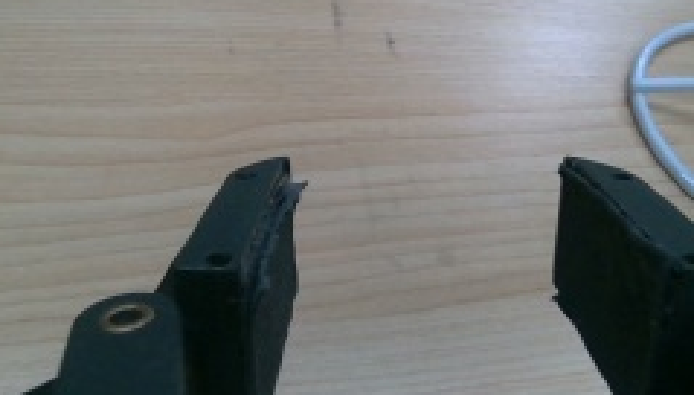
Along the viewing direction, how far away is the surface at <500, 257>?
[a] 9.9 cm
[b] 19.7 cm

[b]

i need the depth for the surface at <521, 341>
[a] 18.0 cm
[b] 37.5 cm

[a]

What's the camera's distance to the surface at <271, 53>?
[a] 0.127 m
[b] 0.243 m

[b]

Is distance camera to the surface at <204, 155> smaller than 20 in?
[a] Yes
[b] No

[a]

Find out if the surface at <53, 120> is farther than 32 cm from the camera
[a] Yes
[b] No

[b]

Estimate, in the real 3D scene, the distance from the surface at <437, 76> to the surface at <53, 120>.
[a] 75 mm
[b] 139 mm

[b]

